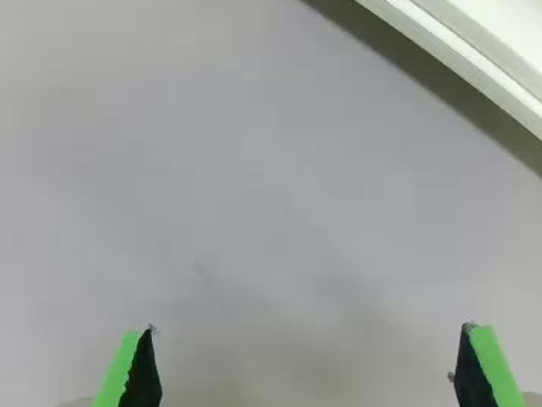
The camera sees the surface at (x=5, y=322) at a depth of 23.8 cm.
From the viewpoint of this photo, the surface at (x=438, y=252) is 26.1 cm away.
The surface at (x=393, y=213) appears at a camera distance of 26.1 cm.
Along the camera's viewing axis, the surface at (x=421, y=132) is 26.7 cm out.
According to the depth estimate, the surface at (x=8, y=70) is 25.4 cm from the camera.
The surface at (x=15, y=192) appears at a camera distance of 24.7 cm.
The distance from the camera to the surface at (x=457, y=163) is 26.7 cm.
